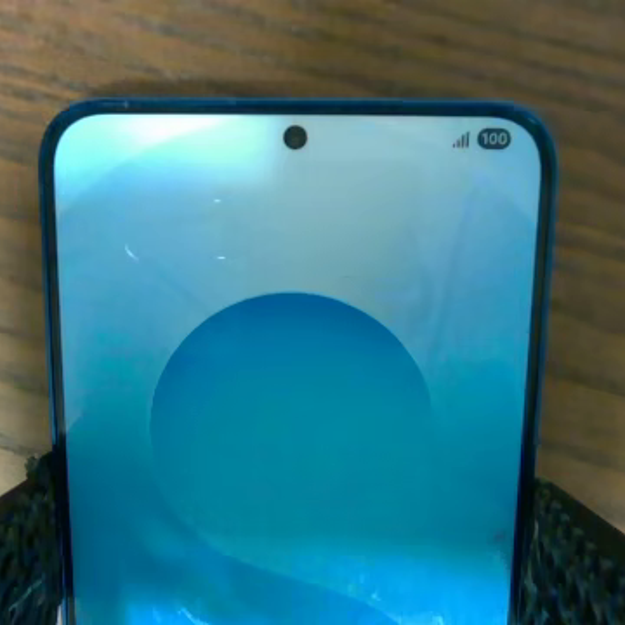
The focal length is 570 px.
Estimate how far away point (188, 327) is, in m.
0.084
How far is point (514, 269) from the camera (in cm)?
8.3
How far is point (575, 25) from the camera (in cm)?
8.7
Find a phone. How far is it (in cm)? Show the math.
Pixel: (297, 242)
Edges: (49, 361), (540, 361)
Apparent span = 540 - 49 = 491 px
Real span ≈ 7.4 cm
Distance = focal length · real span / apparent span = 570 · 7.4 / 491 = 8.6 cm
